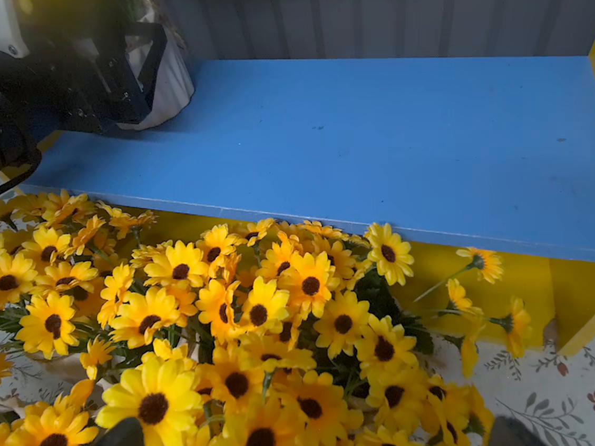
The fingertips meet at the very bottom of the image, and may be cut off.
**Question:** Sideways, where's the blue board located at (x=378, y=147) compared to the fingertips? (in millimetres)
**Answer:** Right 43 mm

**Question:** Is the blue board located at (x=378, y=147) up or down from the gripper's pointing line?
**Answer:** Up

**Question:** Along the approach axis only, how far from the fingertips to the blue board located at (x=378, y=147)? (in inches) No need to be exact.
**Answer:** 9 in

